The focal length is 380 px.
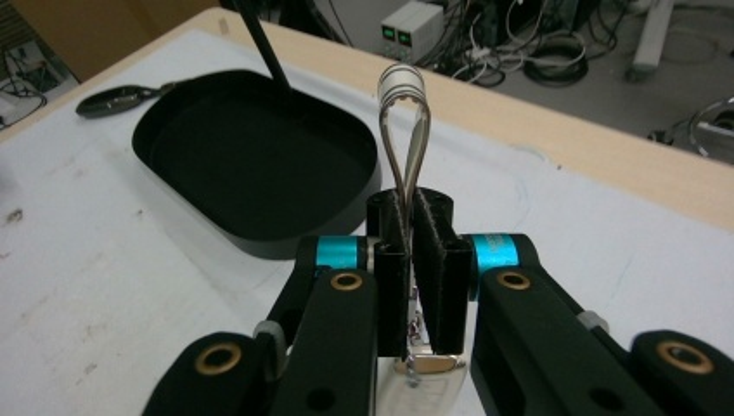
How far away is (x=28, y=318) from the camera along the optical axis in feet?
1.016

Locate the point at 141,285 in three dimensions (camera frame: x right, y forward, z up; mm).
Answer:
(-186, 308, -64)

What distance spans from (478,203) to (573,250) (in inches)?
2.91

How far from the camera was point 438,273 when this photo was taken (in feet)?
0.265

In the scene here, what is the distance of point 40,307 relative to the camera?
314mm

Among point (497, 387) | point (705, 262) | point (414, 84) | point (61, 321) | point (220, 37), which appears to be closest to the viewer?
point (497, 387)

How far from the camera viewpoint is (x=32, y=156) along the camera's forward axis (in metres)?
0.461

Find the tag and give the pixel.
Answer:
(424, 364)

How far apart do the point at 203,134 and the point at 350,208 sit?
0.756ft

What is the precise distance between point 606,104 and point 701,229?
3.720 feet

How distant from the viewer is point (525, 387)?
2.13 inches

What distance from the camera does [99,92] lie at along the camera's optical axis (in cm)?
49.0

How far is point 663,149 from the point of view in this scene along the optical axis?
316 millimetres

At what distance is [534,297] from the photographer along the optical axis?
0.213 feet

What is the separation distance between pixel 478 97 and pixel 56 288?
437 mm

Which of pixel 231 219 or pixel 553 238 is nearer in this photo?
pixel 553 238

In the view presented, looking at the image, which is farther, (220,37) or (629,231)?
(220,37)

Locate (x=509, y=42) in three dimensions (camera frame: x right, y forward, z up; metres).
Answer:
(0.561, 1.467, 0.645)
